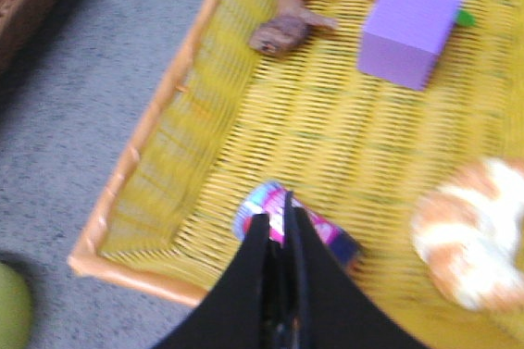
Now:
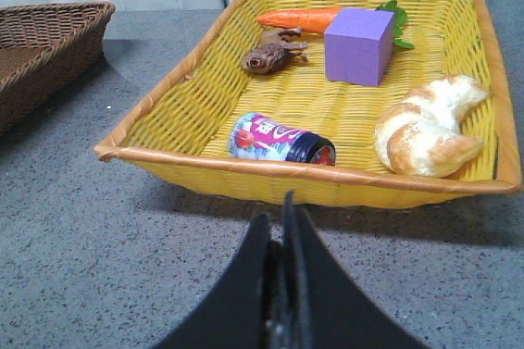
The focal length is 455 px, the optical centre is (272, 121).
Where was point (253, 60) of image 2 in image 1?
[265, 46]
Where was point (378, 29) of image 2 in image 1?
[435, 32]
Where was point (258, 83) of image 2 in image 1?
[270, 67]
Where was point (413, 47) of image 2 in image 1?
[473, 24]
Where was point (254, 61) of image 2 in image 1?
[266, 48]
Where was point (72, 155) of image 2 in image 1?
[49, 169]
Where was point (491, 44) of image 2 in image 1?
out of view
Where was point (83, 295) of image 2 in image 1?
out of view
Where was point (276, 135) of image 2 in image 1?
hidden
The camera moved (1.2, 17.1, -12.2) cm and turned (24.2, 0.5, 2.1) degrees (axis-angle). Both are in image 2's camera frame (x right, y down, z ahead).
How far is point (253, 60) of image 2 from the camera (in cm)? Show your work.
In image 1: (265, 46)
Lens distortion: small
Corrected for the turn = (265, 46) rotated by (-24.2, -0.5, -2.1) degrees = (262, 242)
Shift in y = 242 - 60 = 182 px
Pixels from centre = 242 - 121 = 121 px
Depth = (focal length * move down - pixels from centre * move ahead) / shift = (455 * 17.1 - 121 * (-12.2)) / 182 = (7780.5 - (-1476.2)) / 182 = 9256.7 / 182 = 50.9 cm
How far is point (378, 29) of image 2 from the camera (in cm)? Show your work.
In image 1: (435, 32)
Lens distortion: small
Corrected for the turn = (435, 32) rotated by (-24.2, -0.5, -2.1) degrees = (431, 221)
Shift in y = 221 - 29 = 192 px
Pixels from centre = 221 - 121 = 100 px
Depth = (focal length * move down - pixels from centre * move ahead) / shift = (455 * 17.1 - 100 * (-12.2)) / 192 = (7780.5 - (-1220)) / 192 = 9000.5 / 192 = 46.9 cm
